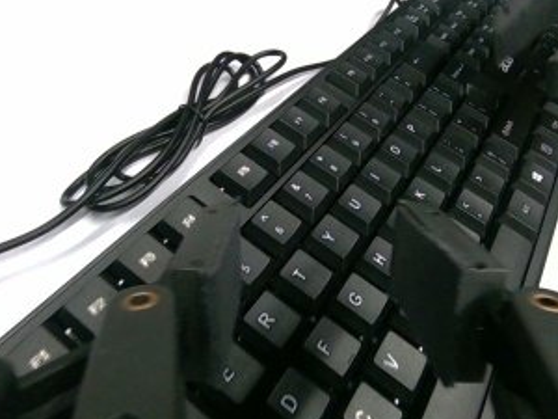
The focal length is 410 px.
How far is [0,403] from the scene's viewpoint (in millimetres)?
51

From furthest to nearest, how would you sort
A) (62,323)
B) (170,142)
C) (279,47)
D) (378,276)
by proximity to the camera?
1. (279,47)
2. (170,142)
3. (378,276)
4. (62,323)

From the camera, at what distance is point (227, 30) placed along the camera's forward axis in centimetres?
24.1

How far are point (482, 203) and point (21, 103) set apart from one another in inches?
8.14

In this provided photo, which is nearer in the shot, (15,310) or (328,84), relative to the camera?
(15,310)

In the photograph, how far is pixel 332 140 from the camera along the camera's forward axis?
171 millimetres

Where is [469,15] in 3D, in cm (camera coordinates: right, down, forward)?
(12.5, -12.7, 26.0)

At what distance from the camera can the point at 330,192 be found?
6.12 inches

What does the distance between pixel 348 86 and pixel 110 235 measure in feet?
0.417

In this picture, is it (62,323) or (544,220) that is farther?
(544,220)

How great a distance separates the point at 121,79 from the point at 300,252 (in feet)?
0.441

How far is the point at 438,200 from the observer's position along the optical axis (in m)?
0.163

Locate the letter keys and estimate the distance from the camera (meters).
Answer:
[309,274], 0.133 meters

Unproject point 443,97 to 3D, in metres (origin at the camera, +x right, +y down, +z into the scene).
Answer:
(0.084, -0.057, 0.204)

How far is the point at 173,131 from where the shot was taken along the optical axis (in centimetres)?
17.8

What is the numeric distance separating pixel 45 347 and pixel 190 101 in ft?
0.382

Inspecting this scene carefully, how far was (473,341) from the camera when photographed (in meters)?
0.071

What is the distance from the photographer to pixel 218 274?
72 mm
